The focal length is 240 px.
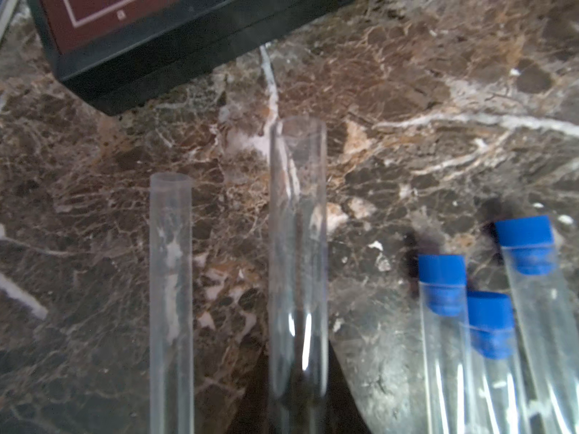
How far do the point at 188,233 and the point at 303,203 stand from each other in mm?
50

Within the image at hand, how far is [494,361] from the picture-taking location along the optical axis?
0.10m

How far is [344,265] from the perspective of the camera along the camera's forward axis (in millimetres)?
101

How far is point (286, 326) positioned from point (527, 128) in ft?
0.43

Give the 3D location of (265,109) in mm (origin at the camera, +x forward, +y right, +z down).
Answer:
(109, -11, -46)

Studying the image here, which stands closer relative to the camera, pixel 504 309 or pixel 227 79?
pixel 504 309

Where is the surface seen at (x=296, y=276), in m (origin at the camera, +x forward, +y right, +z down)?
(0.096, 0.003, 0.021)

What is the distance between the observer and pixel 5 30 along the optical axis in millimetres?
115

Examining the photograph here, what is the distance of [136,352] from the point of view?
0.326 ft

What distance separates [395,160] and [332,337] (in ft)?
0.24

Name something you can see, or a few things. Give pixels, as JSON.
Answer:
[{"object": "test tube", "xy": [297, 233]}]

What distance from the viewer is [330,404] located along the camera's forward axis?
0.211 ft

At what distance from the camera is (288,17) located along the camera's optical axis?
105 millimetres

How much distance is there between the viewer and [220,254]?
0.337ft

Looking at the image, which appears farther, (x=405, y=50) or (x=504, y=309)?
(x=405, y=50)

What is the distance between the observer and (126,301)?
102mm

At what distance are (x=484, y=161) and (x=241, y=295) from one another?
11.7cm
